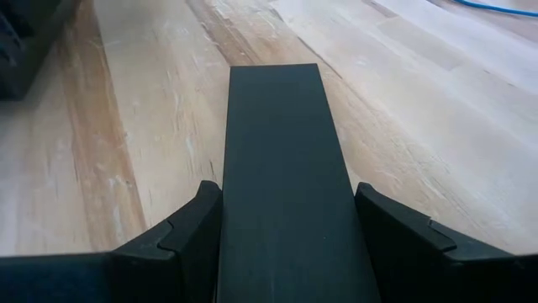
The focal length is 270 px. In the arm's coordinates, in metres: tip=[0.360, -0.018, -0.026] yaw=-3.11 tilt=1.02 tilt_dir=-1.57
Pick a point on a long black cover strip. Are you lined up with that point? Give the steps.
Long black cover strip: at (296, 259)
Going straight down, the gripper lands at: (295, 199)
Offset right in the picture ≈ -0.003 m
Offset up in the picture ≈ -0.028 m
Picture right, in the arm's axes = (cos(yaw), sin(yaw)) = (cos(-3.11), sin(-3.11)) = (-1.000, -0.032)
Picture up, in the arm's axes = (-sin(yaw), cos(yaw)) = (0.032, -1.000)
Move = offset right × picture right + offset up × picture up = -0.003 × (-1.000, -0.032) + (-0.028) × (0.032, -1.000) = (0.002, 0.028) m
Goal = tip + move = (0.360, -0.018) + (0.002, 0.028) = (0.362, 0.010) m
Distance to move = √(0.002² + 0.028²) = 0.028 m
Lined up (within 0.02 m)? 0.028 ≥ 0.02, so no
